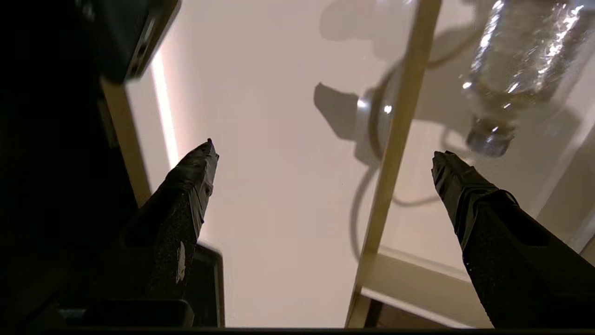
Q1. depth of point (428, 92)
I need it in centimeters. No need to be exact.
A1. about 32 centimeters

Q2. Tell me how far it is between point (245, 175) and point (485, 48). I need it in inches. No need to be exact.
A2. about 10 inches

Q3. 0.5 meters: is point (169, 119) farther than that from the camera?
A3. no

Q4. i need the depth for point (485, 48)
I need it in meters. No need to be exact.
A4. about 0.28 meters

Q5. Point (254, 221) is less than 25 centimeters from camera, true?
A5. no

